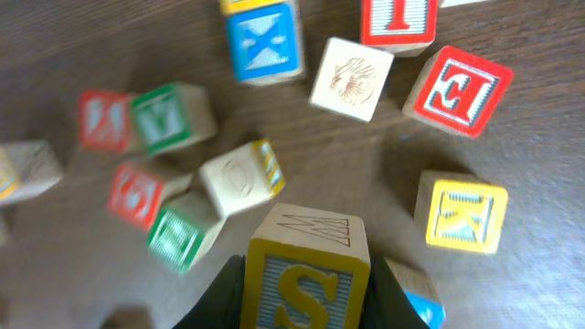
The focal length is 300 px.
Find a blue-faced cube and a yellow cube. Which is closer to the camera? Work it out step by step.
Blue-faced cube: at (262, 28), depth ≈ 13.8 cm
Yellow cube: at (307, 264), depth ≈ 6.9 cm
Comparison: 6.9 < 13.8
Closer to the camera: yellow cube
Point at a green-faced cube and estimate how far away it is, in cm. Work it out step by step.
Location: (174, 119)
Edges: (136, 129), (208, 105)
Apparent span = sqrt((208 - 136)^2 + (129 - 105)^2) = 76 px
Actual span ≈ 4.2 cm
Distance from the camera = focal length * actual span / apparent span = 300 * 4.2 / 76 = 16.6 cm
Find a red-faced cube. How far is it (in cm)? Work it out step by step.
Location: (462, 83)
Edges: (443, 129), (474, 55)
Apparent span = sqrt((474 - 443)^2 + (129 - 55)^2) = 80 px
Actual span ≈ 3.2 cm
Distance from the camera = focal length * actual span / apparent span = 300 * 3.2 / 80 = 12.0 cm
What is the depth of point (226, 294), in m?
0.063
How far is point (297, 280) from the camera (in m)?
0.069
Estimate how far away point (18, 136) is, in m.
0.219
